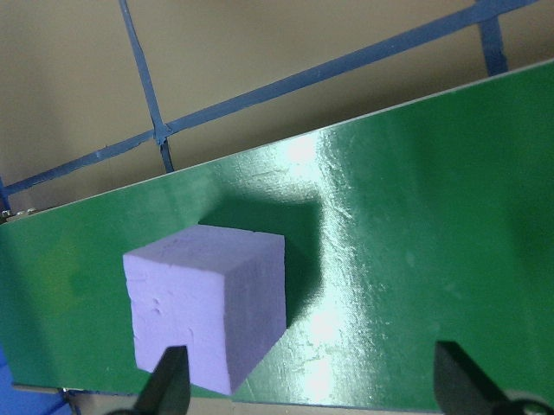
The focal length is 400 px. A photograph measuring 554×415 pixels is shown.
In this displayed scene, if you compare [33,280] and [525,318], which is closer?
[525,318]

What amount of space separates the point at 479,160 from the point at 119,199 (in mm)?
211

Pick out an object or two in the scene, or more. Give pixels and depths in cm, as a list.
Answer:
- purple block (208,303): 17.7 cm

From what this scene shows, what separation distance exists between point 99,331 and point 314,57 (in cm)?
24.9

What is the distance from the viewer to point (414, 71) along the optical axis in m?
0.235

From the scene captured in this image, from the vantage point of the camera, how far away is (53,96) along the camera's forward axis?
1.217ft

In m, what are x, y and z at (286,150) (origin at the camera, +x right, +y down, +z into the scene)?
(0.003, -0.029, 0.204)

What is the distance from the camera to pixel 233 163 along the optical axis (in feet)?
0.719

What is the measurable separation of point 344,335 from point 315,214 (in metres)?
0.066

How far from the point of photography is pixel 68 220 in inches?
11.19

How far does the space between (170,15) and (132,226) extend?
0.530 ft

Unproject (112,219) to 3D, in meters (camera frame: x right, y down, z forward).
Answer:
(-0.112, 0.008, 0.267)

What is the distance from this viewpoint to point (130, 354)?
0.945 feet

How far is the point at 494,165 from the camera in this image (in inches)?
6.52

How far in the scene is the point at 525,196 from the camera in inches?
6.44

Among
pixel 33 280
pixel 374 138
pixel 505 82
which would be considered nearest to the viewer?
pixel 505 82

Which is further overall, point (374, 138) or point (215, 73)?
point (215, 73)

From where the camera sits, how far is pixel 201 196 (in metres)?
0.233
